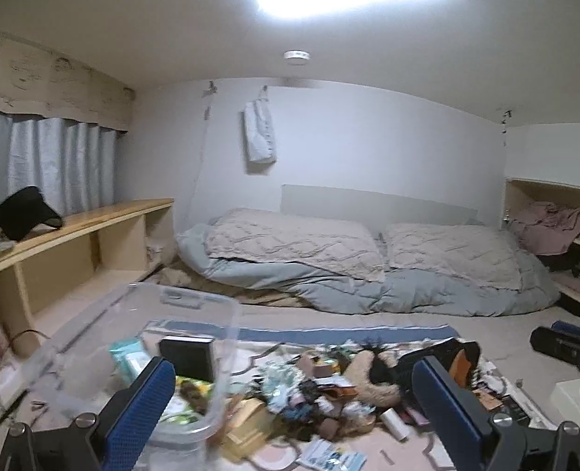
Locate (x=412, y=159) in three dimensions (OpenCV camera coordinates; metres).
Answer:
(0.642, -0.420, 1.392)

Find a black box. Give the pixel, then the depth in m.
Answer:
(187, 357), 0.507 m

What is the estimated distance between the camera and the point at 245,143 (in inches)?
53.35

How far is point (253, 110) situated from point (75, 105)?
799mm

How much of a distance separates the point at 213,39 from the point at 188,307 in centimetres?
95.2

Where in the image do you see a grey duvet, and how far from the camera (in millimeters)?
[387,280], 1001 millimeters

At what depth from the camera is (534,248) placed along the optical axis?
1.134m

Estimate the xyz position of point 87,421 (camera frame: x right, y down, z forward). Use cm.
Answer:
(-6.1, 5.2, 5.5)

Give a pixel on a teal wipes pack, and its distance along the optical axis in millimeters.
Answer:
(129, 361), 442 millimeters

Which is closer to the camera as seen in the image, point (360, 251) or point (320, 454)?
point (320, 454)

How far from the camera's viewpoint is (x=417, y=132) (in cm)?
136.4

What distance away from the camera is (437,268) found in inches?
41.04

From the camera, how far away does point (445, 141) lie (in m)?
1.374

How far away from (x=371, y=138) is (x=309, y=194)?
43.7 centimetres

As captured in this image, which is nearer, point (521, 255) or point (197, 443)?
point (197, 443)

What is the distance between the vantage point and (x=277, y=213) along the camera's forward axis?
4.242 ft

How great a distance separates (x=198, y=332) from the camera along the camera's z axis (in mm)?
705

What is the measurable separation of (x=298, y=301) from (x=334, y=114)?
3.066 feet

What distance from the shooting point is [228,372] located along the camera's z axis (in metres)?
0.321

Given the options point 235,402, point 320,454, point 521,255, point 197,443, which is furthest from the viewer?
point 521,255

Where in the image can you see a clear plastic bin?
[227,331]
